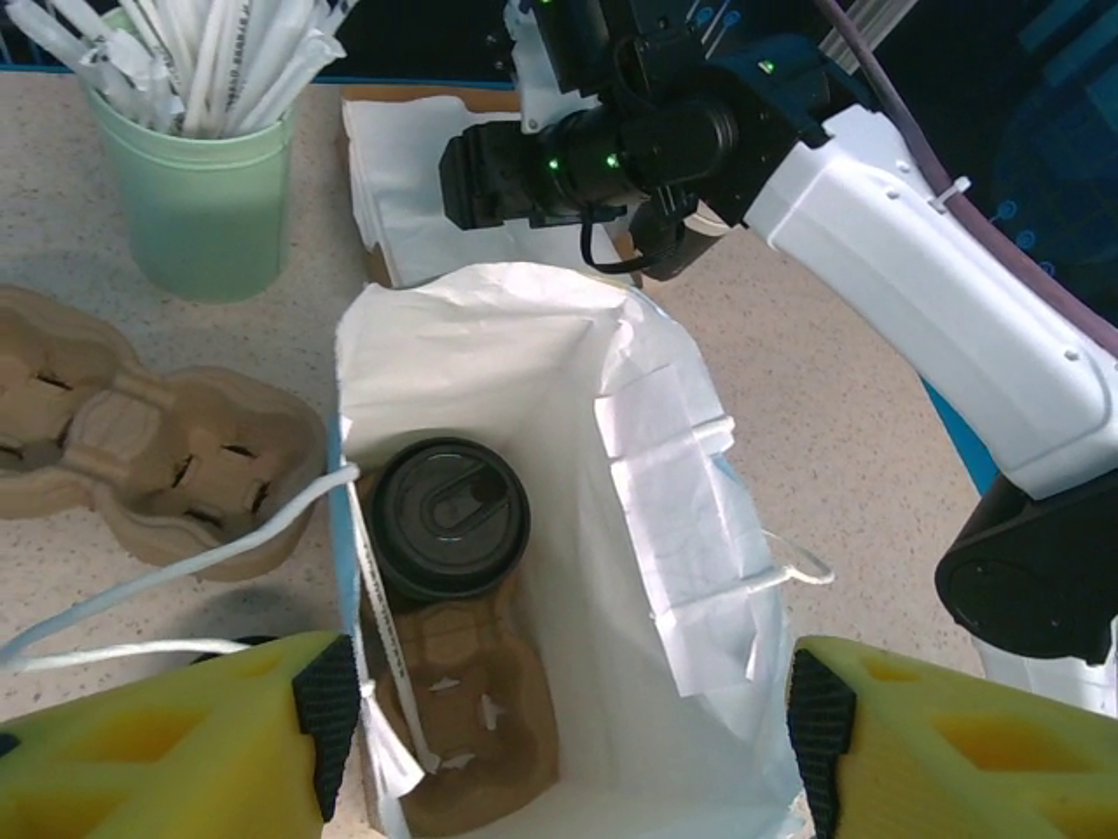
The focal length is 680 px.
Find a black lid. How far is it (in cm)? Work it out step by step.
Location: (448, 516)
Edges: (447, 439), (447, 598)
Size in pixels = 598 - 439 = 159 px
Real size: about 8.4 cm
Depth = focal length * real size / size in pixels = 680 * 8.4 / 159 = 35.9 cm
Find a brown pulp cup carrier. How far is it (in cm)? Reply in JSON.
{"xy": [184, 458], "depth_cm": 39.5}
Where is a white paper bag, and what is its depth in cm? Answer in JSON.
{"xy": [549, 366], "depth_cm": 36.0}
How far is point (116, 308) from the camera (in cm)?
45.9
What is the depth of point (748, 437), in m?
0.62
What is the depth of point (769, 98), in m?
0.28
